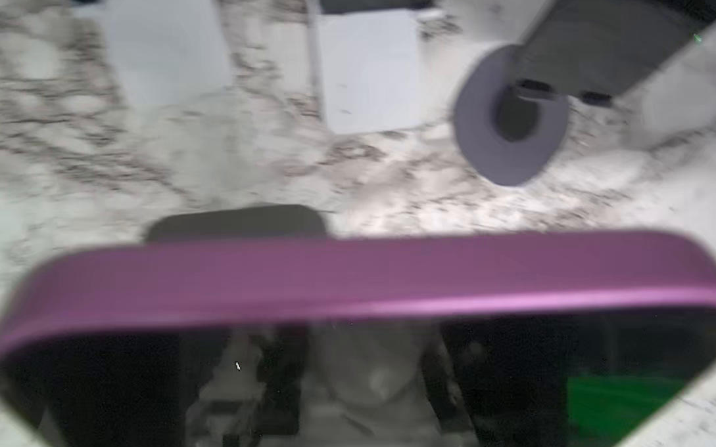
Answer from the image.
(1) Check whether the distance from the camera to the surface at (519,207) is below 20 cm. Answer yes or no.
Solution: No.
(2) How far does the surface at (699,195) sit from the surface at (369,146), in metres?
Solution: ~0.253 m.
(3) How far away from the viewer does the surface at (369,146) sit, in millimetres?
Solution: ~290 mm.
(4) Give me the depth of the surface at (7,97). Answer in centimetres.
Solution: ~24.7 cm.
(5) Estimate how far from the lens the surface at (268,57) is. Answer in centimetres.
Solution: ~27.2 cm.
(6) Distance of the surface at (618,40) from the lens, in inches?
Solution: ~8.4 in.
